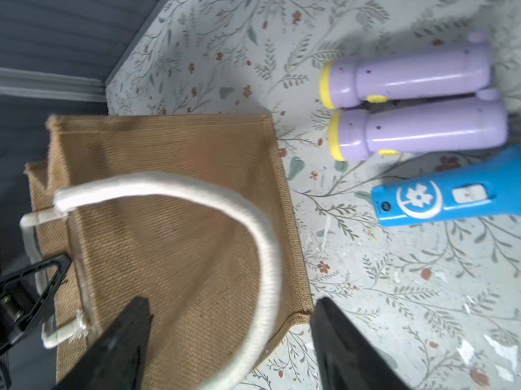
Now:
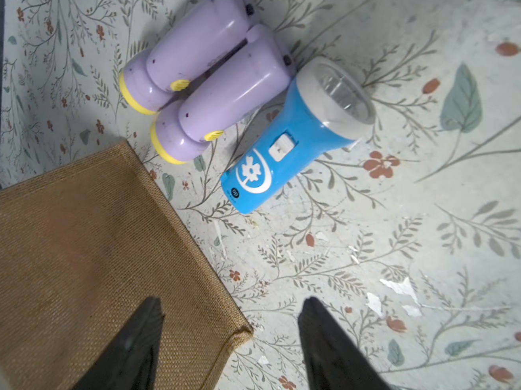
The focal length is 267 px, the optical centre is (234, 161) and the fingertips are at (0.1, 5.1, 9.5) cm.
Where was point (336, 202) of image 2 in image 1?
[476, 255]
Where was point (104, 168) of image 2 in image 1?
[249, 130]
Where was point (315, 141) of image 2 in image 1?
[516, 204]
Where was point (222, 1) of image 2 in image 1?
[476, 56]
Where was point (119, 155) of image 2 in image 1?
[261, 124]
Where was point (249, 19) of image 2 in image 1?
[489, 80]
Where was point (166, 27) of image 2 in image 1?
[373, 42]
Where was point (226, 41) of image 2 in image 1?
[454, 86]
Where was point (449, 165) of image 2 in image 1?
out of view
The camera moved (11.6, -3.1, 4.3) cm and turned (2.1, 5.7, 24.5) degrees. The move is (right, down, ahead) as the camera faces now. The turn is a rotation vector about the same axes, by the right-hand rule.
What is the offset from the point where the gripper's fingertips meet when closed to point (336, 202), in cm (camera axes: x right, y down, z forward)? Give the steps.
Match in image 1: (476, 255)
Lens distortion: small
Corrected for the turn = (476, 255) rotated by (-2.1, -5.7, -24.5) degrees = (450, 162)
Disparity in x = 450 − 336 = 114 px
Pixels from centre = 450 − 234 = 216 px
Depth = (focal length × move right − pixels from centre × move ahead) ÷ disparity = (267 × 11.6 − 216 × 4.3) ÷ 114 = (3097.2 − 928.8) ÷ 114 = 2168.4 ÷ 114 = 19.0 cm
Right of the camera ≈ 7.3 cm
Down from the camera ≈ 2.7 cm
Offset = (right, down, depth) − fingertips = (7.3, 2.7, 19.0) − (0.1, 5.1, 9.5) = (7.2, -2.4, 9.5) cm
Between the fingers? no
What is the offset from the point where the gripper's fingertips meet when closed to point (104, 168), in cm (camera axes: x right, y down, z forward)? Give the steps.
Match in image 1: (249, 130)
Lens distortion: small
Corrected for the turn = (249, 130) rotated by (-2.1, -5.7, -24.5) degrees = (211, 142)
Disparity in x = 211 − 104 = 107 px
Pixels from centre = 211 − 234 = -23 px
Depth = (focal length × move right − pixels from centre × move ahead) ÷ disparity = (267 × 11.6 − (-23) × 4.3) ÷ 107 = (3097.2 − (-98.9)) ÷ 107 = 3196.1 ÷ 107 = 29.9 cm
Right of the camera = (x − centre x) × depth ÷ focal length = (104 − 234) × 29.9 ÷ 267 = -14.6 cm
Down from the camera = (y − centre y) × depth ÷ focal length = (168 − 161) × 29.9 ÷ 267 = 0.8 cm
Offset = (right, down, depth) − fingertips = (-14.6, 0.8, 29.9) − (0.1, 5.1, 9.5) = (-14.7, -4.3, 20.4) cm
Between the fingers? no
